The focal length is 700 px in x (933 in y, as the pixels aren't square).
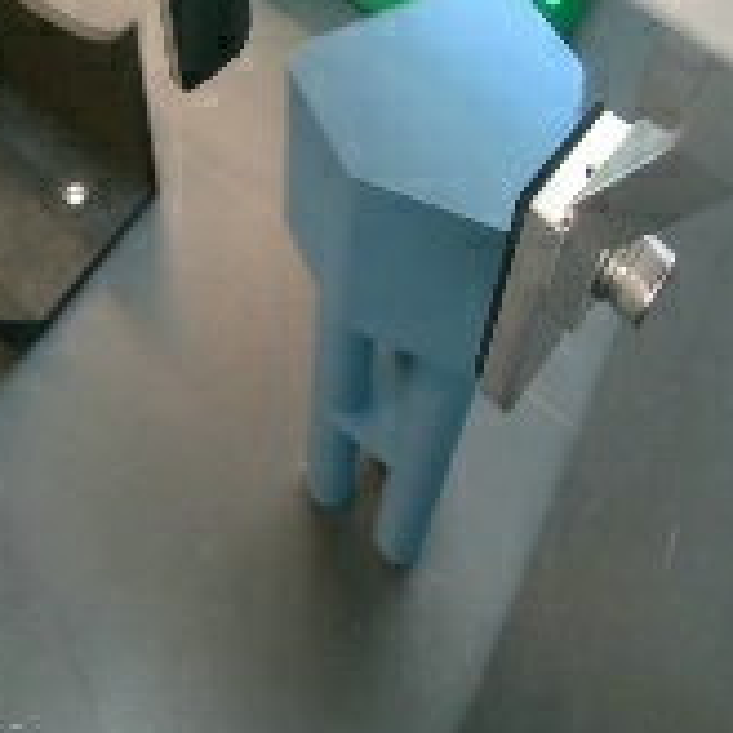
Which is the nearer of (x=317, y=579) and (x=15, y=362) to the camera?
(x=317, y=579)

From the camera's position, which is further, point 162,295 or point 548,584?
point 162,295

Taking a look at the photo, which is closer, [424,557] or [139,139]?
[424,557]

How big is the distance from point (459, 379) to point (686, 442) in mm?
109

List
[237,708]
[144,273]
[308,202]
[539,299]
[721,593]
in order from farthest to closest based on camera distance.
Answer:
1. [144,273]
2. [237,708]
3. [721,593]
4. [308,202]
5. [539,299]

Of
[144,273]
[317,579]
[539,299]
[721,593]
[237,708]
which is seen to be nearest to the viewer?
[539,299]

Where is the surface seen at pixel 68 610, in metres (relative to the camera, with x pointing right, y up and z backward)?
(-0.107, -0.066, -0.244)

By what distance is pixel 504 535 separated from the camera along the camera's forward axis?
0.277 m

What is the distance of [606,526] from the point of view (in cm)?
25.3

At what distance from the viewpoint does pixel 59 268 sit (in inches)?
11.60

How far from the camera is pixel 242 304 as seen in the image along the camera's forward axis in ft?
1.004

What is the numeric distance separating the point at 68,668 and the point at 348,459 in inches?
4.39

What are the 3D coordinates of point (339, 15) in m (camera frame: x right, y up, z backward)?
(-0.016, 0.153, -0.396)

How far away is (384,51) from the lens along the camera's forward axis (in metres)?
0.156

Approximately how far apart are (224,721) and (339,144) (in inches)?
6.37

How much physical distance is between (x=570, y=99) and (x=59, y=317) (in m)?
0.227

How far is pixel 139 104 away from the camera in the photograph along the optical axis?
28.8 centimetres

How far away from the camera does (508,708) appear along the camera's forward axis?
232 millimetres

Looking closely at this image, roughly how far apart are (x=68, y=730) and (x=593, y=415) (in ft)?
0.708

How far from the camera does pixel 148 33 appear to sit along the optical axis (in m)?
0.373

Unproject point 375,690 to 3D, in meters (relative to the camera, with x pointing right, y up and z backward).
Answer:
(0.003, -0.085, -0.247)

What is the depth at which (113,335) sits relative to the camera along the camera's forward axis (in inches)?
11.48

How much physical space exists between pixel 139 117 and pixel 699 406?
23.9cm
